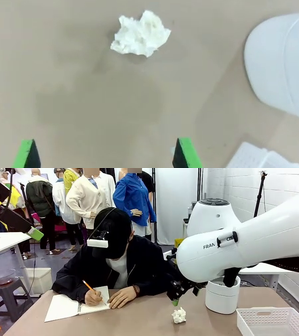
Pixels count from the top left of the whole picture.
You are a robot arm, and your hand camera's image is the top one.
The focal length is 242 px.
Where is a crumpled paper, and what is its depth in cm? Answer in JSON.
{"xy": [141, 34], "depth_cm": 28.0}
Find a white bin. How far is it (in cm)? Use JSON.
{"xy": [287, 74], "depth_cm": 23.0}
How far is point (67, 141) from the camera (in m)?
0.310
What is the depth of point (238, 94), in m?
0.327
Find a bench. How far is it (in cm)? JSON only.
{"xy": [2, 9], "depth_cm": 27.6}
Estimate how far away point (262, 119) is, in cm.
33.8
